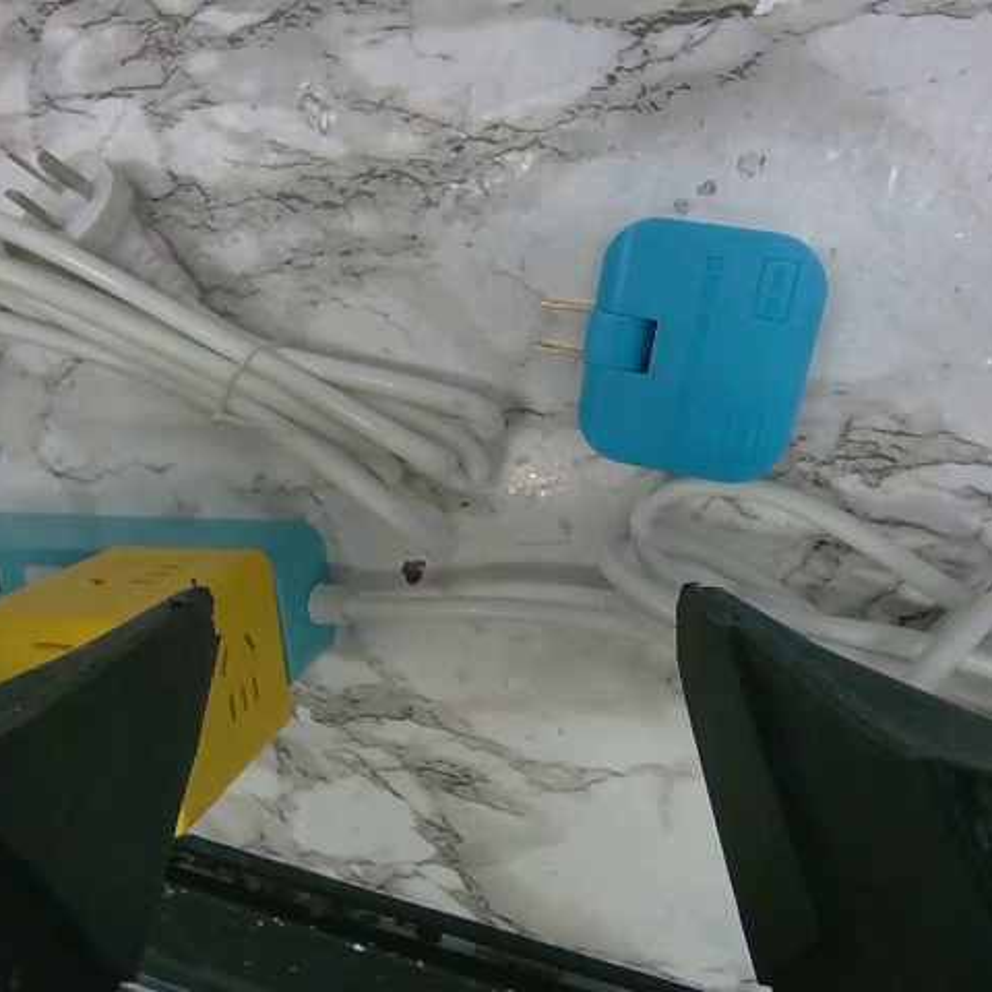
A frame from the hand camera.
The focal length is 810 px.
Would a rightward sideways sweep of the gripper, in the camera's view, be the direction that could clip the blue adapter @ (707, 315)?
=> Yes
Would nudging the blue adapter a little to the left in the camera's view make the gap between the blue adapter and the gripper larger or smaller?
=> Smaller
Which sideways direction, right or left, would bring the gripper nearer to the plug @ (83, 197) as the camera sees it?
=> Left
